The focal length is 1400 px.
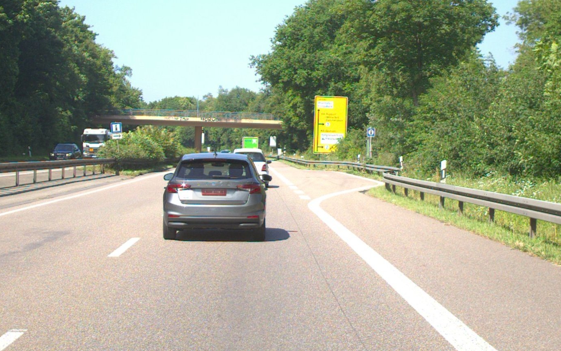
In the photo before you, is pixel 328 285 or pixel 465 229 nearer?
pixel 328 285

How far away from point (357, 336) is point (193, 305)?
2635 mm

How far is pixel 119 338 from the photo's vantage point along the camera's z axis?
11.5 meters

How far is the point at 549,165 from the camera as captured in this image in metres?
31.7

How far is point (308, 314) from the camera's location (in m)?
13.2

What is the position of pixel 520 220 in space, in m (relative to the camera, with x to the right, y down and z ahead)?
(4.77, 0.88, 27.85)

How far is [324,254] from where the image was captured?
20.5 metres

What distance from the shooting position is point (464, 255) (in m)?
20.4

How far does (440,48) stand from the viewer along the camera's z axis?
235ft

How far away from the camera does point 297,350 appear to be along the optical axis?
10.8 meters

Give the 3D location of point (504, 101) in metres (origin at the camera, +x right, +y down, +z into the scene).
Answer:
(6.17, -2.01, 38.66)

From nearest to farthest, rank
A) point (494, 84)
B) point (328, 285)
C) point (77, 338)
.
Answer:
point (77, 338) < point (328, 285) < point (494, 84)

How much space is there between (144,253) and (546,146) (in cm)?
1297

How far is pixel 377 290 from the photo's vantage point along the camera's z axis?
15481 mm

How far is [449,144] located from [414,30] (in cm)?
2347

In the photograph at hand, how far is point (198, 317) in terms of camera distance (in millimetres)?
12877

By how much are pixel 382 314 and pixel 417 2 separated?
180 ft

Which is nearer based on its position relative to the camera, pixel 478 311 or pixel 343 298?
pixel 478 311

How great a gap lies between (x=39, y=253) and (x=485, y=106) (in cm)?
2298

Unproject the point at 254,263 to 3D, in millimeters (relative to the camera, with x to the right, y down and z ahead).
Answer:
(-355, 1170, 18770)

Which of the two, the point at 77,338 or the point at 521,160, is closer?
the point at 77,338

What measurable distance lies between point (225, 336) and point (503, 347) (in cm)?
225

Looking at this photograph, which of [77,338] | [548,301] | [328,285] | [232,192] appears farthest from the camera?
[232,192]
